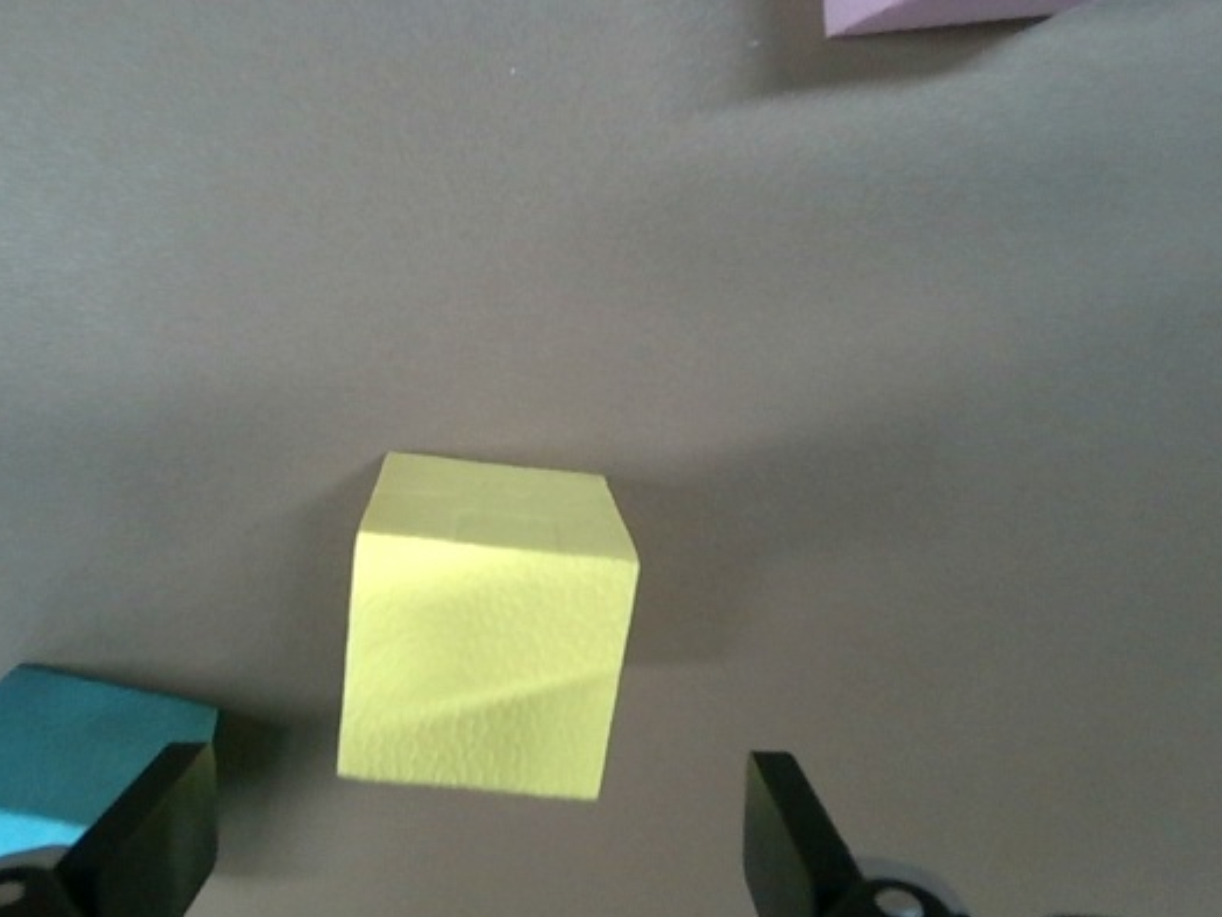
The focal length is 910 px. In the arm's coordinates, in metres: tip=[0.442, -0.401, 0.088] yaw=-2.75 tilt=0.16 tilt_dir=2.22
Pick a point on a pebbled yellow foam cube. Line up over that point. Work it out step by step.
Pebbled yellow foam cube: at (492, 594)
Where the gripper would land: (484, 696)
Error right in the picture ≈ 0.002 m
Error up in the picture ≈ 0.024 m
Picture right, in the arm's axes = (cos(yaw), sin(yaw)) = (cos(-2.75), sin(-2.75)) = (-0.924, -0.382)
Picture up, in the arm's axes = (-sin(yaw), cos(yaw)) = (0.382, -0.924)
Move = error right * picture right + error up * picture up = 0.002 * (-0.924, -0.382) + 0.024 * (0.382, -0.924) = (0.007, -0.023) m
New position = tip + move = (0.442, -0.401) + (0.007, -0.023) = (0.449, -0.424) m
Distance to move = sqrt(0.007^2 + (-0.023)^2) = 0.024 m
Lined up before moving (within 0.02 m)? 0.024 >= 0.02, so no
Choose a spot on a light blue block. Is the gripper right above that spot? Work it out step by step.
Light blue block: at (52, 745)
Where the gripper would land: (484, 696)
Error right in the picture ≈ -0.114 m
Error up in the picture ≈ -0.028 m
Picture right, in the arm's axes = (cos(yaw), sin(yaw)) = (cos(-2.75), sin(-2.75)) = (-0.924, -0.382)
Picture up, in the arm's axes = (-sin(yaw), cos(yaw)) = (0.382, -0.924)
Move = error right * picture right + error up * picture up = -0.114 * (-0.924, -0.382) + (-0.028) * (0.382, -0.924) = (0.095, 0.069) m
New position = tip + move = (0.442, -0.401) + (0.095, 0.069) = (0.537, -0.332) m
Distance to move = sqrt(0.095^2 + 0.069^2) = 0.117 m
Lined up (within 0.02 m)? 0.117 >= 0.02, so no
